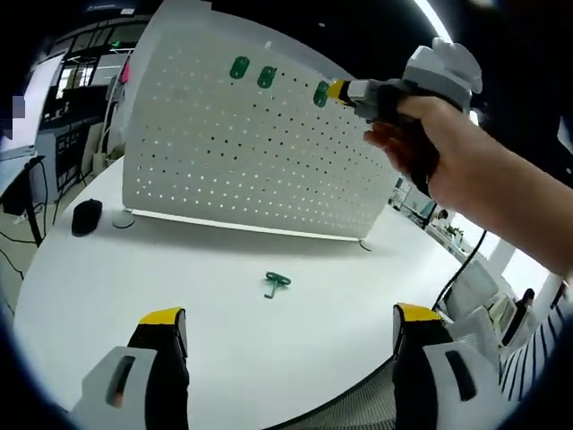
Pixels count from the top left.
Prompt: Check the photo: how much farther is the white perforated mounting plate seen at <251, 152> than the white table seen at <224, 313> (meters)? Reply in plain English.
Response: It's 0.112 metres farther away.

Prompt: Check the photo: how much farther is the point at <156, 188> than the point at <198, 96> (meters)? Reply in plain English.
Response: It's 0.054 metres farther away.

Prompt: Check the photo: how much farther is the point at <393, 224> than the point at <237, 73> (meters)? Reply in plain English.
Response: It's 0.888 metres farther away.

